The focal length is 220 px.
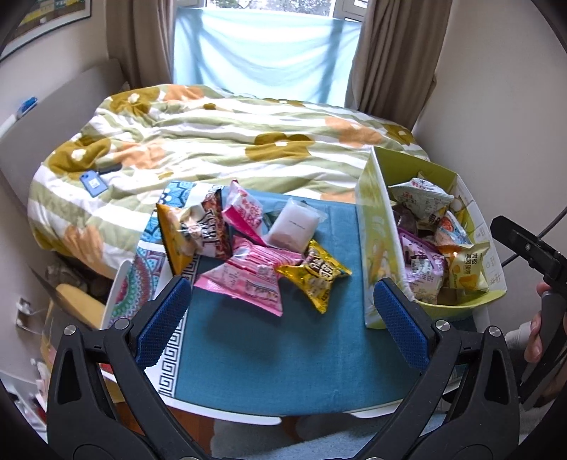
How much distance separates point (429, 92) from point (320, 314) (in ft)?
5.33

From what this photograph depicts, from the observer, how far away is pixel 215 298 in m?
0.32

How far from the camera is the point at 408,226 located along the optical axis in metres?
0.35

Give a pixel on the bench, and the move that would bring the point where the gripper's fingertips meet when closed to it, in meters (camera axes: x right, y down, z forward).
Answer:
(269, 354), offset (-0.020, 0.169, 0.145)

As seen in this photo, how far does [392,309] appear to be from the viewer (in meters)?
0.09

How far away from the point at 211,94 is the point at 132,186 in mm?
793

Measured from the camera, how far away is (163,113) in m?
0.95

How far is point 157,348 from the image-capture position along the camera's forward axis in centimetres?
6.6

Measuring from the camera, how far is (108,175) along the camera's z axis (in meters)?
0.69

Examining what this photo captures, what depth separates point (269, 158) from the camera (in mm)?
840

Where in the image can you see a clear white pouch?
(292, 226)

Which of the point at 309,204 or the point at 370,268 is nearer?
the point at 370,268

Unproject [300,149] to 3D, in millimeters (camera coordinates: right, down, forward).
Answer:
(71, -281, 886)

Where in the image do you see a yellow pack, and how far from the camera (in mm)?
[314, 274], 306 mm

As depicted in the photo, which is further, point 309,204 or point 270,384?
point 309,204

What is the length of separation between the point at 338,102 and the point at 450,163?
0.87 meters

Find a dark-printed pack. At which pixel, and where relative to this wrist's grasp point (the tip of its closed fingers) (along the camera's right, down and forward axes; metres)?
(209, 232), offset (-0.116, -0.010, 0.199)

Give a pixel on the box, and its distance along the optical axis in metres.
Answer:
(376, 226), 0.332 metres

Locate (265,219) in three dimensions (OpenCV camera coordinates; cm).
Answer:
(-3.4, 0.6, 42.2)

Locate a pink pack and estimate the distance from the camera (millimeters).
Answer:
(248, 278), 284 millimeters

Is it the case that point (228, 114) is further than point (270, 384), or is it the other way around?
point (228, 114)

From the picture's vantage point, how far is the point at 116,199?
0.66m

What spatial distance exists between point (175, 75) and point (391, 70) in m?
1.47
